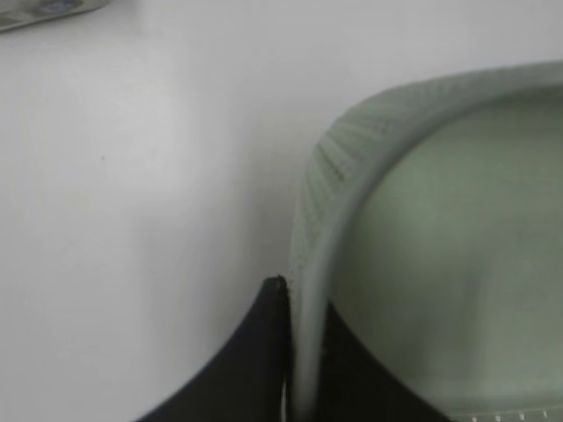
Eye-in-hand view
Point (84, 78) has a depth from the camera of 20.5 cm.
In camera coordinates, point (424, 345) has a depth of 18.6 cm.
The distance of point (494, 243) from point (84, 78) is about 19.8 cm.
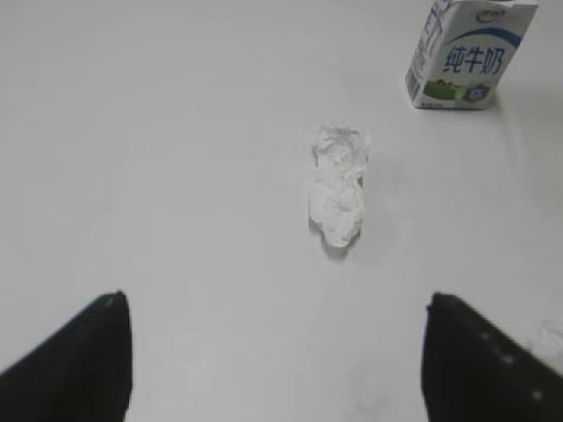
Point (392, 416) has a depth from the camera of 33.7 cm.
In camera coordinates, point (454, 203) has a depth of 43.2 cm.
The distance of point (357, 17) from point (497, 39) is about 15.8 cm.
